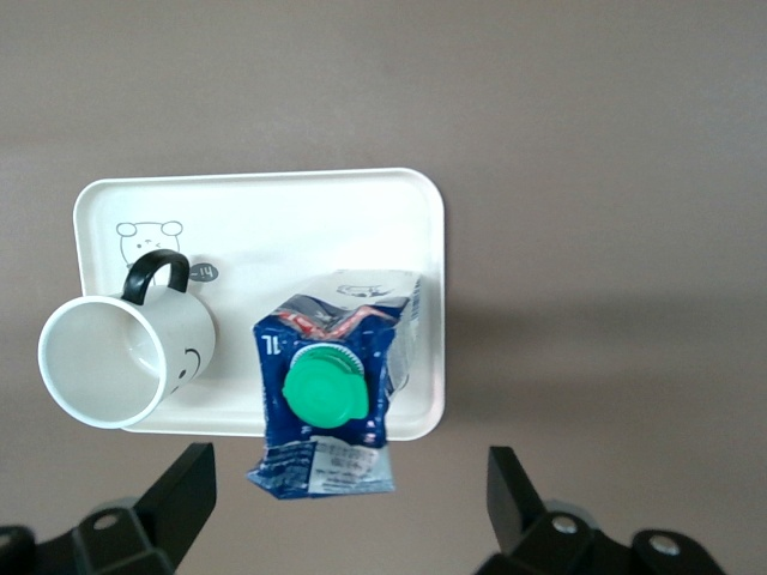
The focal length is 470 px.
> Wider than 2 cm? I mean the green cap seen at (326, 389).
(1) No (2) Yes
2
